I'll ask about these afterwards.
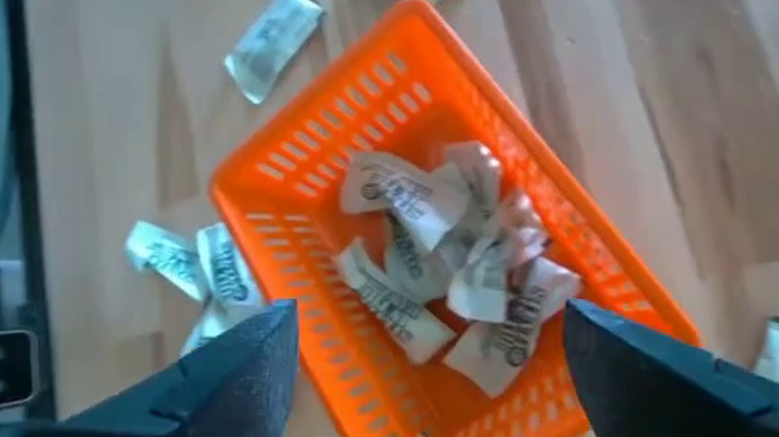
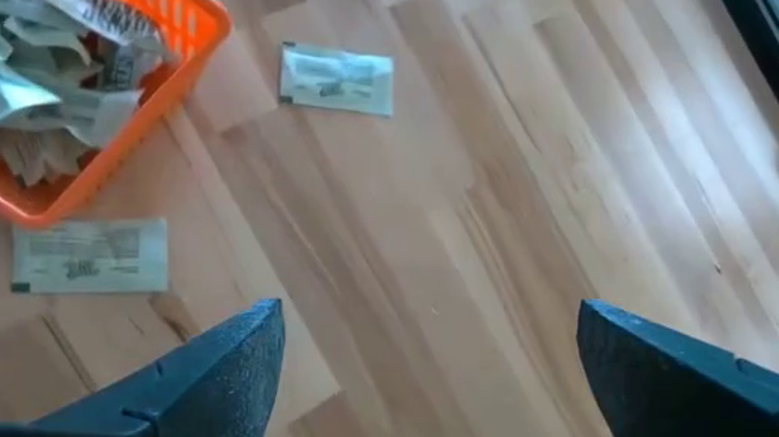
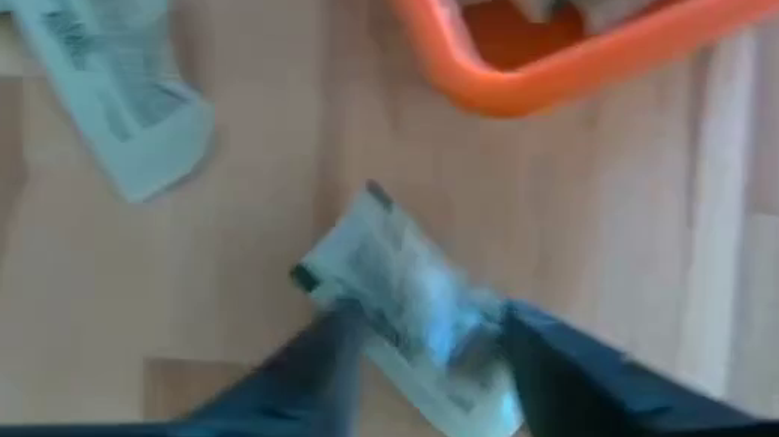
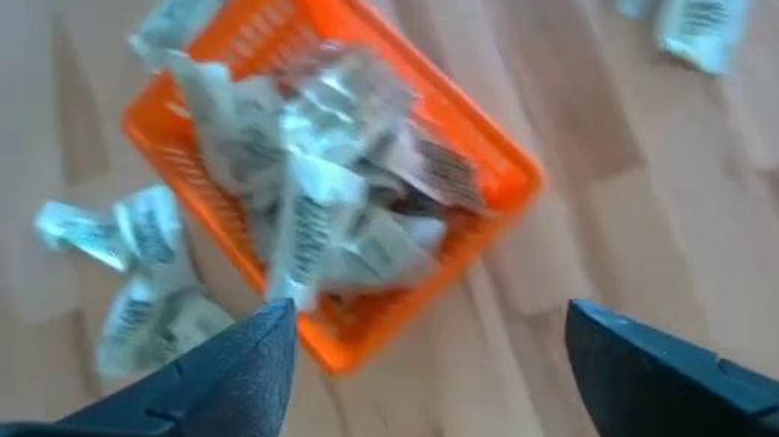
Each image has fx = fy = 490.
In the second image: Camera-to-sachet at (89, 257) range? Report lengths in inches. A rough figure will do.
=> approx. 9 inches
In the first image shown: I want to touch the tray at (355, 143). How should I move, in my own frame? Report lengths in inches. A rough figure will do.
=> 1 inch left, then 1 inch up, then 5 inches forward
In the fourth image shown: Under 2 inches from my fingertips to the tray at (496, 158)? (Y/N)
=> N
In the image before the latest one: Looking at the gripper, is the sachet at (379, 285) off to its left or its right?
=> left
